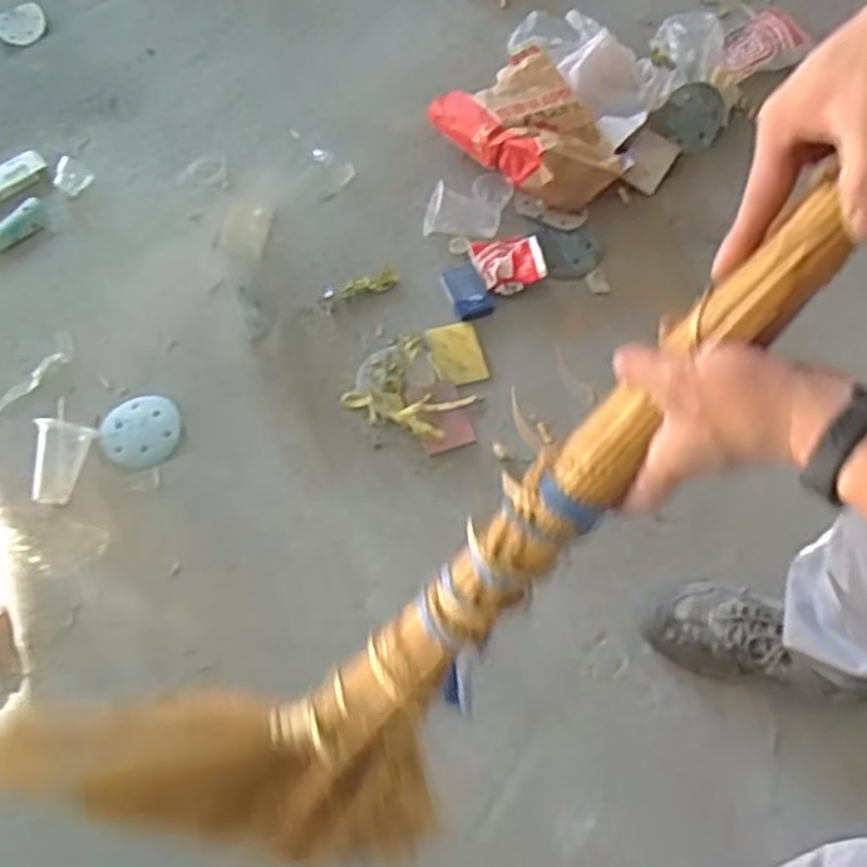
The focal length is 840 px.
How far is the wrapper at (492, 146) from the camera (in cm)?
142.5
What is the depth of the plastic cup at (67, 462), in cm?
117.9
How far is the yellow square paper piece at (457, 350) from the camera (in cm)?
127.4
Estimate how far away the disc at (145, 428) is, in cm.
122.6
